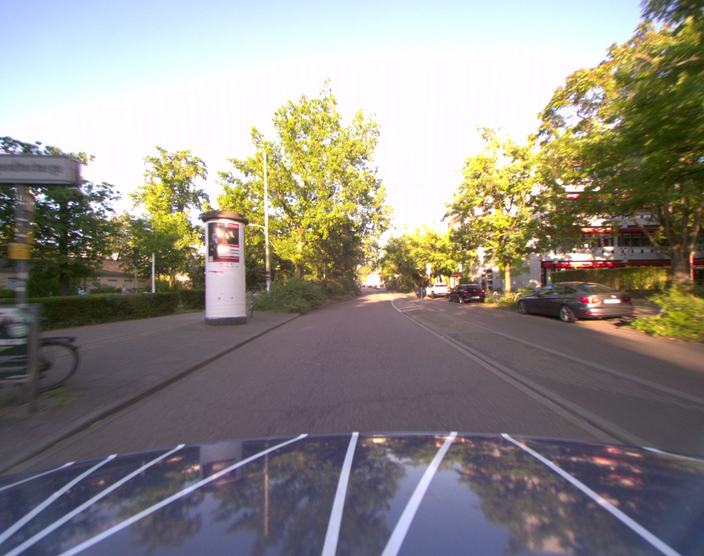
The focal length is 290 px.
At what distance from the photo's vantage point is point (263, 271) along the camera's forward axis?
3584 centimetres

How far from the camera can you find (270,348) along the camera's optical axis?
7.93m

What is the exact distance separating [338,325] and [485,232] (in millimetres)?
12525

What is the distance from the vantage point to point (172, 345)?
7.96m

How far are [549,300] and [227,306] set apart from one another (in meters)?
12.6

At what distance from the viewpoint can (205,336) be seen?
30.8 feet

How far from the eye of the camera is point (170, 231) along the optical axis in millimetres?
16483

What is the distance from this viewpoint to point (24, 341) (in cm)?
341

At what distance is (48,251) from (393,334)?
21972 mm

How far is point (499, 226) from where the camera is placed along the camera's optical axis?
1564 cm

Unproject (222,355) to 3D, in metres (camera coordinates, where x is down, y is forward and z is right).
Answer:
(1.85, 6.87, -3.06)

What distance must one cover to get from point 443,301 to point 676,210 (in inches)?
608

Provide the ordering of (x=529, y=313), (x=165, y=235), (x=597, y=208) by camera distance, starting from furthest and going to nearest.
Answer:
(x=597, y=208) > (x=165, y=235) > (x=529, y=313)

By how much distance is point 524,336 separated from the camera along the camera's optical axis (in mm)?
8570

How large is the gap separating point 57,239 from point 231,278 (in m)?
15.4

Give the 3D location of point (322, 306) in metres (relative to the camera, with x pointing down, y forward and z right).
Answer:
(2.15, 21.70, -2.18)

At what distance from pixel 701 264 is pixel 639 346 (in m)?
42.6

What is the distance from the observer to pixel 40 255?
17831mm

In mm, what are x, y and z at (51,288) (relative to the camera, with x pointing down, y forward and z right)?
(705, 20379, -20736)

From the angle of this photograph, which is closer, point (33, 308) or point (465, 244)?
point (33, 308)

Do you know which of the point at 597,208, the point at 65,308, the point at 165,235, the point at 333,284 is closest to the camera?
the point at 65,308

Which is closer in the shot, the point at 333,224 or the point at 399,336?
the point at 399,336

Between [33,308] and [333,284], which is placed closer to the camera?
[33,308]
